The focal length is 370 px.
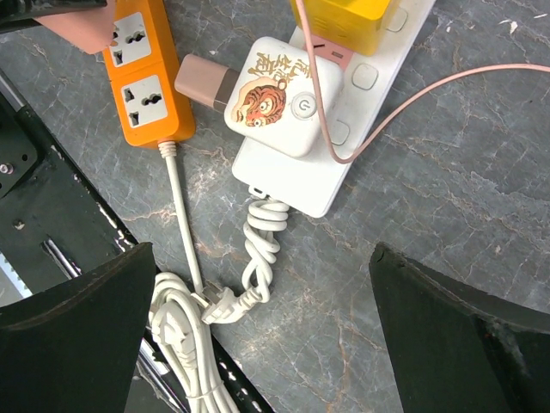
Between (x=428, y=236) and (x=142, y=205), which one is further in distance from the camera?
(x=142, y=205)

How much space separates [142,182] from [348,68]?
19.6cm

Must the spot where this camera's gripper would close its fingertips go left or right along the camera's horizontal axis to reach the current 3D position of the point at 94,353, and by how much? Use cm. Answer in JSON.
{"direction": "left", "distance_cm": 4.1}

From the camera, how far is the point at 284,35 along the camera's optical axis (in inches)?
11.53

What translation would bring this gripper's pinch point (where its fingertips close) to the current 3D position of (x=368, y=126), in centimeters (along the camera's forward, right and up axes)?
(10.9, 7.0, 7.3)

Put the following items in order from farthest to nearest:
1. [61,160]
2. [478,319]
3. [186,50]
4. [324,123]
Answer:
[61,160] > [186,50] > [324,123] > [478,319]

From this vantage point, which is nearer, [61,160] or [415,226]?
[415,226]

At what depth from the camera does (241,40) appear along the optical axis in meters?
0.30

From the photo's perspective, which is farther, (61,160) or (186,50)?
(61,160)

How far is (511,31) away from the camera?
264 millimetres

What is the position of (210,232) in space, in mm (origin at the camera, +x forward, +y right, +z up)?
(317, -55, -22)

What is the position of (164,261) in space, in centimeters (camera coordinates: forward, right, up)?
(32.7, -9.8, -4.8)

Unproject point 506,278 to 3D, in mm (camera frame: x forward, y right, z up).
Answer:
(277, 172, -53)

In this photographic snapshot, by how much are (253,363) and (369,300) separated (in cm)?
11.5

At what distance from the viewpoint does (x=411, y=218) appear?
0.940 ft

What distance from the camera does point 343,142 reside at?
0.857 ft

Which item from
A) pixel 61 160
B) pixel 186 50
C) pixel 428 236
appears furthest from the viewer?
pixel 61 160

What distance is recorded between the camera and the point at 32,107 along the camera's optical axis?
34.0cm

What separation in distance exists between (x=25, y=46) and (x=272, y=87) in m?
0.28

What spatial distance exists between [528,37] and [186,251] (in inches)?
11.91

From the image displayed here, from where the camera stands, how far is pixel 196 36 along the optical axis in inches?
12.04

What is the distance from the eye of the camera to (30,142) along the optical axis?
1.091 feet

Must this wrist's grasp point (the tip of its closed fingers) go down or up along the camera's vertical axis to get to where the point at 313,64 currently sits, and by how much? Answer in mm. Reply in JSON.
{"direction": "up", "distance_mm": 90}

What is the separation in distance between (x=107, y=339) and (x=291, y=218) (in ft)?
0.70

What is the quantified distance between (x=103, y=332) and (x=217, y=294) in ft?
0.69

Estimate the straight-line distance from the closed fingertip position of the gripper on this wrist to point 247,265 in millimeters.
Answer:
147

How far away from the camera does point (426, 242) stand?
286 mm
